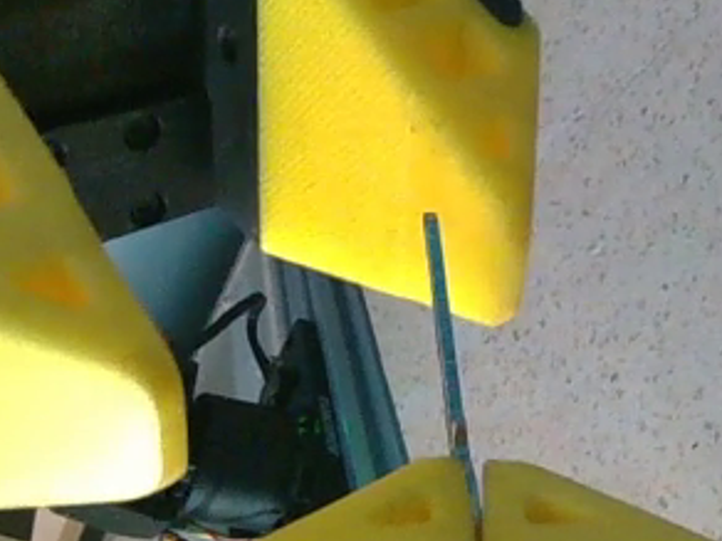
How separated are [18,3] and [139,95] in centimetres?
2.5

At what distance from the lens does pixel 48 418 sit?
86 millimetres

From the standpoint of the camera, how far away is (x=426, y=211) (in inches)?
4.50

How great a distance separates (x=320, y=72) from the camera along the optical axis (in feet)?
0.41

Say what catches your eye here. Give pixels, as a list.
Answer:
- key (448, 342)

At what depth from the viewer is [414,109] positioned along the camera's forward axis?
0.364ft

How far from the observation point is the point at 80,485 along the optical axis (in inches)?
3.53

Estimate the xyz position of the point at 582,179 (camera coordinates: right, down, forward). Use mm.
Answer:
(85, -35, 363)

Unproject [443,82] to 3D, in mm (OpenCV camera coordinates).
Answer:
(10, -22, 113)

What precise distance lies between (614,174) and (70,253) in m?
0.28

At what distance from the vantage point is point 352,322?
0.55m

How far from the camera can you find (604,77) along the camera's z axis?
36.5 centimetres

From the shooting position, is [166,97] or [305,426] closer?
[166,97]

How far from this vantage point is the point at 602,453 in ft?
1.02

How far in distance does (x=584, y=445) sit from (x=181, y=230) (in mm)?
552

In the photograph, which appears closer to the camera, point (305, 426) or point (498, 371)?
point (498, 371)

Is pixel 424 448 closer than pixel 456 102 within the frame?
No

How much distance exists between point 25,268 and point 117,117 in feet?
0.24
